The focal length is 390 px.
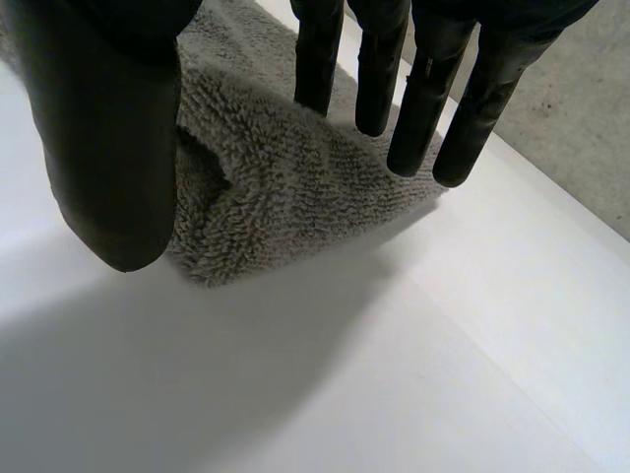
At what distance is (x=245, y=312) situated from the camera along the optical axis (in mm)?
213

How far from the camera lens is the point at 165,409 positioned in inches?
6.83

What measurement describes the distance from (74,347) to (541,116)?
0.67 meters

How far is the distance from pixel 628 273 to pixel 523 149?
0.26 m

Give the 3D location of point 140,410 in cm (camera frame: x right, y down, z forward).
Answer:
(-7.6, 7.8, 17.0)

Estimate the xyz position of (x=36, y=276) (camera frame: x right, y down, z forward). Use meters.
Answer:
(-0.132, 0.021, 0.185)

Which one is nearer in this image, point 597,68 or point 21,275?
point 21,275

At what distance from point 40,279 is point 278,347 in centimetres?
12.0

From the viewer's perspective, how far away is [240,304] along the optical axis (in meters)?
0.21

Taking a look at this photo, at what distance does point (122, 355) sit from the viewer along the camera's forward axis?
17.9 cm

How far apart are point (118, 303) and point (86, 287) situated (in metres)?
0.02

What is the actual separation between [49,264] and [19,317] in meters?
0.03

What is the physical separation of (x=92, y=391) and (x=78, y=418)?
11mm

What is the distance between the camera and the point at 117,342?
18.0 centimetres

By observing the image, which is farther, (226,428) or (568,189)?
(568,189)

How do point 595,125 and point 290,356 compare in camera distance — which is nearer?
point 290,356

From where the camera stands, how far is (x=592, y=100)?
558 mm

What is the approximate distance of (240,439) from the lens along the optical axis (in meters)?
0.18

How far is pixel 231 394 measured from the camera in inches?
7.29

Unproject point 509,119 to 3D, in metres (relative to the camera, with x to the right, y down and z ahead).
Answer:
(0.321, -0.184, 0.625)

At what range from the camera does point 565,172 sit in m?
0.60
